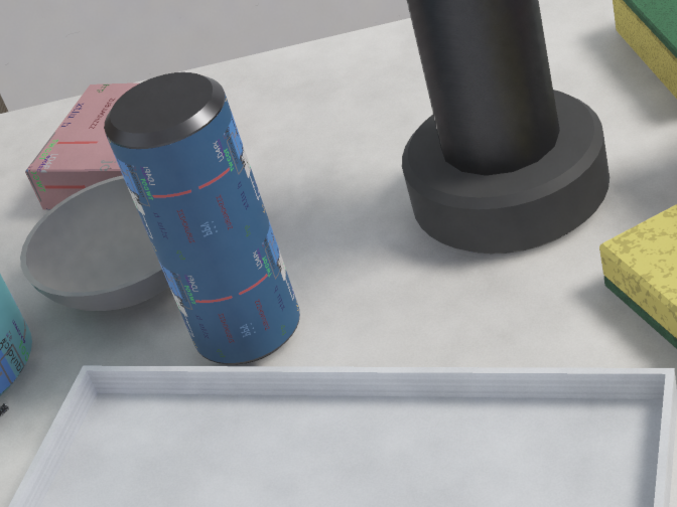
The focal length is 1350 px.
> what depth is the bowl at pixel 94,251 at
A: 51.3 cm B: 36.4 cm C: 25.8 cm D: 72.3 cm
D
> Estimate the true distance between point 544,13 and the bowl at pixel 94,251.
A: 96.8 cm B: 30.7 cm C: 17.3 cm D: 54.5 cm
B
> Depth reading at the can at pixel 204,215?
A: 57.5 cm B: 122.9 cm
A
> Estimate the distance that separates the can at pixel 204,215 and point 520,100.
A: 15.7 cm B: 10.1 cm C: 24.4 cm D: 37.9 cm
A
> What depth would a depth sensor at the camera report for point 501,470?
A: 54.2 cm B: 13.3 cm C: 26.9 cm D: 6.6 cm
A
